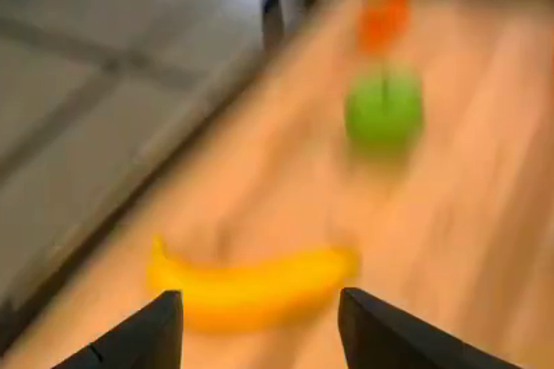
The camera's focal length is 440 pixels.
**Question:** If the smooth yellow toy banana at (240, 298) slid steadily leftward across the picture while the green apple stayed put, would their side-to-side gap shrink at first?
**Answer:** no

**Question:** Would a rightward swipe starting at the green apple, as seen by the camera, head toward the smooth yellow toy banana?
**Answer:** no

